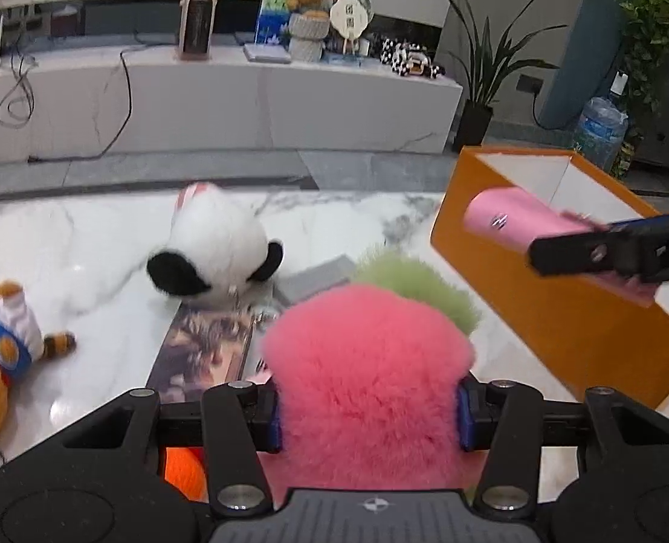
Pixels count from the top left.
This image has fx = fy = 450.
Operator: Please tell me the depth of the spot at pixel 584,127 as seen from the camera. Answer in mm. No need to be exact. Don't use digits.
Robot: One thousand nine hundred sixty-eight millimetres.
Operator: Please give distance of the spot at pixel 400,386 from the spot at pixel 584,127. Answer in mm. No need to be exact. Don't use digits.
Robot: Two thousand three hundred sixty-two millimetres.
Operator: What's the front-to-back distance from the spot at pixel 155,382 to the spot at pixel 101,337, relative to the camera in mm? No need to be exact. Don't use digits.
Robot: Forty-five millimetres.
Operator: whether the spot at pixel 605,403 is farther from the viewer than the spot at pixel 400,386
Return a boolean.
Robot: False
